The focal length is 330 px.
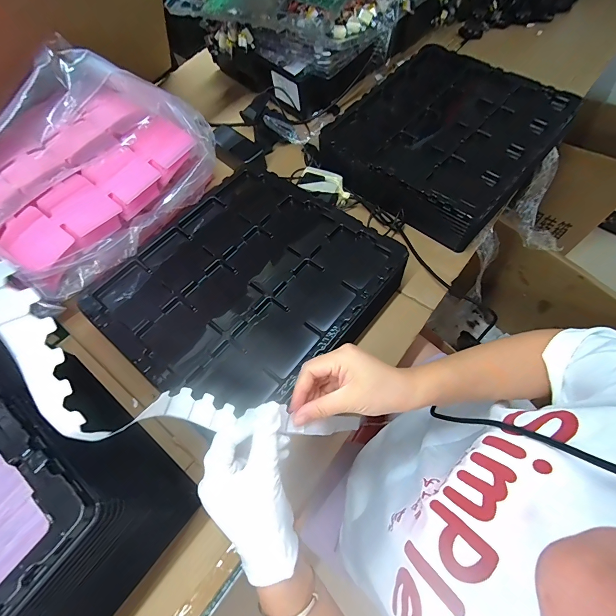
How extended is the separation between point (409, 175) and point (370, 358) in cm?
38.0

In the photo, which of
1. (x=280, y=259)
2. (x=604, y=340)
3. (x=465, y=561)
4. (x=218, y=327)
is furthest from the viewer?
(x=280, y=259)

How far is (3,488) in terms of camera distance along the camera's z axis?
0.867ft

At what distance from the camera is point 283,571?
28.5 cm

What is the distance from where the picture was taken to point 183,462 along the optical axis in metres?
0.48

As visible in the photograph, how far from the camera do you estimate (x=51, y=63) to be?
1.729ft

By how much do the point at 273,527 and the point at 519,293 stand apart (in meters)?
1.02

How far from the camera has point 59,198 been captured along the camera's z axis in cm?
50.0

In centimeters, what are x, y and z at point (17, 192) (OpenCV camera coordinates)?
(-43.3, -17.2, 49.8)

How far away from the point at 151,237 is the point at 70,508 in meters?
0.38

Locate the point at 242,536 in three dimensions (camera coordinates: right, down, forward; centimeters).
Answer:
(-5.6, 19.7, 28.9)

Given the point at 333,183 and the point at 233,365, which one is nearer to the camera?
the point at 233,365

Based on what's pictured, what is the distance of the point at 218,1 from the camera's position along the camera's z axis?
0.67 metres

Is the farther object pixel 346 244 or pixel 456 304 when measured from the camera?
pixel 456 304

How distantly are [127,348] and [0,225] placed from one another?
0.26 meters

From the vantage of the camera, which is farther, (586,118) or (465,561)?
(586,118)

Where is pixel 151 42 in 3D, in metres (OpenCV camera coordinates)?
(-0.353, -0.599, 0.755)

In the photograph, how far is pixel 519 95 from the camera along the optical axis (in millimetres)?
632

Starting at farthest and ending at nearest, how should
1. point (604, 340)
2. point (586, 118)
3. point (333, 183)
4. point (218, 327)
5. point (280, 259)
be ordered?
point (586, 118), point (333, 183), point (280, 259), point (218, 327), point (604, 340)

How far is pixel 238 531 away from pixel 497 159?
0.66 metres

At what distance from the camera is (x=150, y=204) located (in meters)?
0.56

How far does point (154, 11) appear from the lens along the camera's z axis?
28.15 inches

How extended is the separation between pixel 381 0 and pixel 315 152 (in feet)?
1.06
